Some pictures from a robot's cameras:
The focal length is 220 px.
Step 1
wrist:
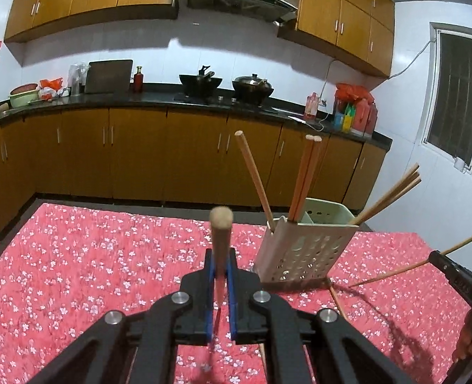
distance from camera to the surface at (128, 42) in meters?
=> around 1.36 m
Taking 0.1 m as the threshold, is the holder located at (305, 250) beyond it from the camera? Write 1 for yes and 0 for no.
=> 1
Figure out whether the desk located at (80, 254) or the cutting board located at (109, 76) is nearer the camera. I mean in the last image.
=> the desk
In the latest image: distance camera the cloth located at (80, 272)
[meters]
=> around 0.26 m
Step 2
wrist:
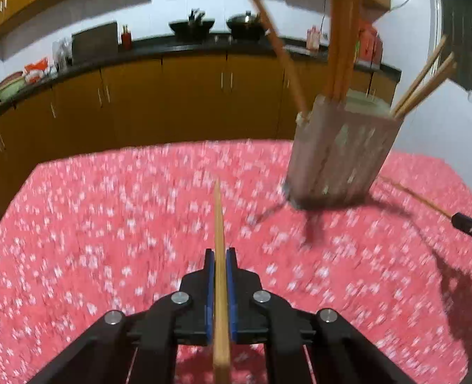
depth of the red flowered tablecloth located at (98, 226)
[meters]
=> around 0.23 m
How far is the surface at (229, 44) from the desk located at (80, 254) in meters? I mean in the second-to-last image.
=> around 1.89 m
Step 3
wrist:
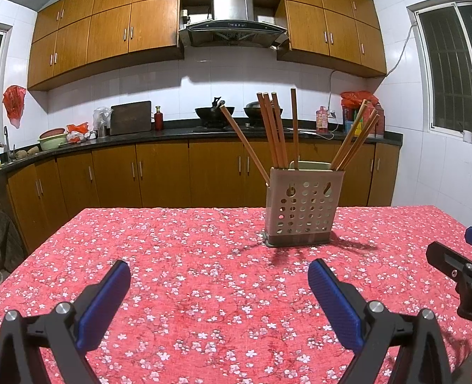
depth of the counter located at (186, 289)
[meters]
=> around 0.27 m
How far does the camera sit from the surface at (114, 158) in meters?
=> around 1.40 m
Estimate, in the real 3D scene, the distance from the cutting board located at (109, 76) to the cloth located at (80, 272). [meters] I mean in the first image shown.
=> around 1.79 m
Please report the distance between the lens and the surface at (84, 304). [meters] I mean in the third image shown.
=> around 0.06 m
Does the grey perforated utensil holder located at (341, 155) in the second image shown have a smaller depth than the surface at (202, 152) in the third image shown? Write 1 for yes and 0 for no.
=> 1
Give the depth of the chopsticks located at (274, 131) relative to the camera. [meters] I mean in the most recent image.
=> around 0.29 m
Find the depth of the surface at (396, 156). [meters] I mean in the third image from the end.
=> around 1.61 m
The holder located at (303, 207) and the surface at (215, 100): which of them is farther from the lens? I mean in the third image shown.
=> the surface at (215, 100)
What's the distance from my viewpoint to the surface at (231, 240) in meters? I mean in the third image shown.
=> around 0.40 m
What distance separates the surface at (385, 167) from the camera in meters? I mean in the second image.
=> around 0.39 m
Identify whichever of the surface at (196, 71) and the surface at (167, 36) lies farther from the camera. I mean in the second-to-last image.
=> the surface at (167, 36)
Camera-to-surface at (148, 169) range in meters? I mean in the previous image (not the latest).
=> around 0.32 m
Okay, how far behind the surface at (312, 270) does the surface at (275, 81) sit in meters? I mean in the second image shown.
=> around 1.07 m
